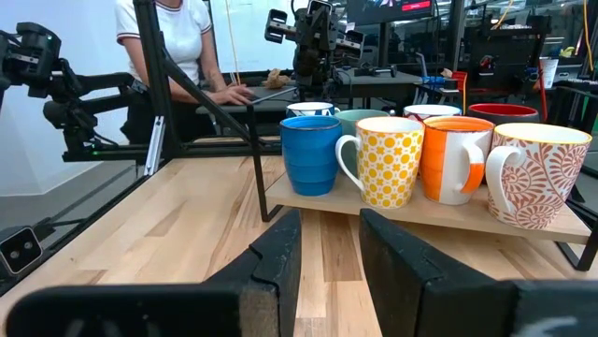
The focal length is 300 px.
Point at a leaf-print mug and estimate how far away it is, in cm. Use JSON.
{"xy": [536, 157], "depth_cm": 30.3}
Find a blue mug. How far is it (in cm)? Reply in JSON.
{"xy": [310, 132], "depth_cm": 38.9}
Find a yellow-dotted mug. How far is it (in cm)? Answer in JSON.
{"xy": [389, 139], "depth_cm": 35.2}
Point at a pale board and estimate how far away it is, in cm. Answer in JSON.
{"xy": [465, 216], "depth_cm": 37.4}
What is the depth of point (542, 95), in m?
2.15
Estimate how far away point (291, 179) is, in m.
0.45
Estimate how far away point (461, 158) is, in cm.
35.5
